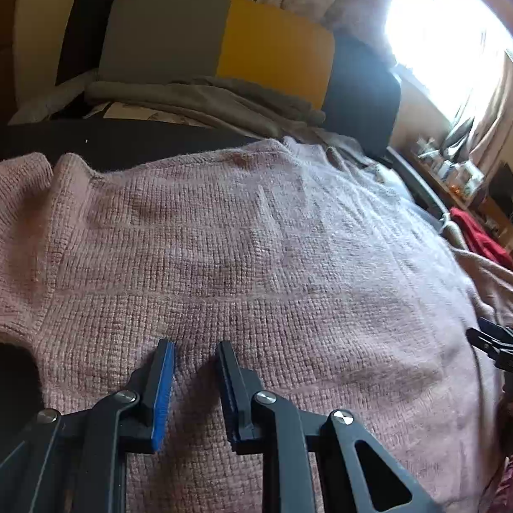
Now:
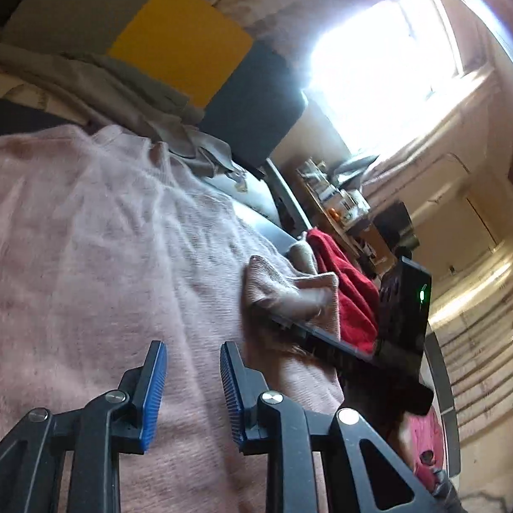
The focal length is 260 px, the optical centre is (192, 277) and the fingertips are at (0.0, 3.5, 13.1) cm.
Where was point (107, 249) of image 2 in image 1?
[353, 241]
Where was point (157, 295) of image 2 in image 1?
[395, 274]
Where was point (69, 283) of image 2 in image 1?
[344, 269]
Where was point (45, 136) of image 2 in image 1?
[256, 149]
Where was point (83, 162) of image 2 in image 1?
[297, 171]
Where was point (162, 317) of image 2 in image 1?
[404, 291]
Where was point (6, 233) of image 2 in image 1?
[277, 231]
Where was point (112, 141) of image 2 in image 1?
[299, 151]
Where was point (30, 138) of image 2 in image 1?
[244, 151]
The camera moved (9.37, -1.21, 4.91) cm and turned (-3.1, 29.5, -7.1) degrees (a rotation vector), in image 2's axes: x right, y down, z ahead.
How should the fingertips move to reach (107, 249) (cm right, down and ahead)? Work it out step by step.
Same point in image 1: (353, 241)
Lens distortion: too large to triangulate
Depth by eye: about 18.4 cm
Right of the camera: about -6.3 cm
Down from the camera: about -2.1 cm
From the fingertips = (right, down, depth) - fingertips = (-6.3, -2.1, 18.4) - (0.0, 3.5, 13.1) = (-6.3, -5.6, 5.3) cm
Between the fingers? no
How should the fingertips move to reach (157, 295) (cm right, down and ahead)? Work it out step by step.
Same point in image 1: (395, 274)
Lens distortion: too large to triangulate
Depth by eye: about 19.3 cm
Right of the camera = (x - centre x) * depth / focal length = (157 - 192) * 19.3 / 260 = -2.6 cm
Down from the camera = (y - centre y) * depth / focal length = (295 - 277) * 19.3 / 260 = 1.3 cm
From the fingertips = (right, down, depth) - fingertips = (-2.6, 1.3, 19.3) - (0.0, 3.5, 13.1) = (-2.6, -2.2, 6.2) cm
Between the fingers? no
